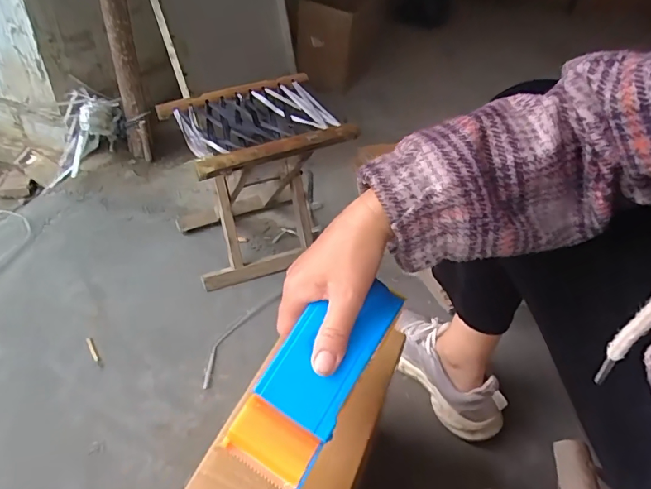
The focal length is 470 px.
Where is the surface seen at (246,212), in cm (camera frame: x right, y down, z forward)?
(-16.7, -7.0, 99.0)

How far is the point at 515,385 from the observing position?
2.283 feet

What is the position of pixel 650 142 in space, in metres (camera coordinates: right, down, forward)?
(0.202, -0.064, 0.287)

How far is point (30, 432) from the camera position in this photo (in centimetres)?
64.0

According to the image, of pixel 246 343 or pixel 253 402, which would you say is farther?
pixel 246 343

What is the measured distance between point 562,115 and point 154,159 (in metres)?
0.95

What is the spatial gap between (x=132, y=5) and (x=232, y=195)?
0.62 meters

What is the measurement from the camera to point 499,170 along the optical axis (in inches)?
13.54

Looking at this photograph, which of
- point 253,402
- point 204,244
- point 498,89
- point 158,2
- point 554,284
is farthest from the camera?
point 498,89

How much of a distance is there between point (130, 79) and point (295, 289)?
0.81 metres

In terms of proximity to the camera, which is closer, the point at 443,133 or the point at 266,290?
the point at 443,133

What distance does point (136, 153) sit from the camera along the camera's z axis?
107.7 cm

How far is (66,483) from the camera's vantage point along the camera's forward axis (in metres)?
0.61

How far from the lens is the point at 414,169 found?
345 millimetres

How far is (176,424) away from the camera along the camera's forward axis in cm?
67.5

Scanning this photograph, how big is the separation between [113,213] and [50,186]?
0.19 meters

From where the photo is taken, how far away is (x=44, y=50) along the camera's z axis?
0.91 m

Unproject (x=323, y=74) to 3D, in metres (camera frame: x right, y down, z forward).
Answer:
(-0.005, -0.528, 1.418)

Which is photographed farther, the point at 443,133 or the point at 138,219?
the point at 138,219

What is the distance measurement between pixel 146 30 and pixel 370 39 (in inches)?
27.19

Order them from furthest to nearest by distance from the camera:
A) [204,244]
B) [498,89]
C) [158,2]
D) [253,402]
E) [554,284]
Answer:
[498,89]
[204,244]
[158,2]
[554,284]
[253,402]

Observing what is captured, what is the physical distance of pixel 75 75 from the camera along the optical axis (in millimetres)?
1019

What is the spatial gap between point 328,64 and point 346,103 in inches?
7.89
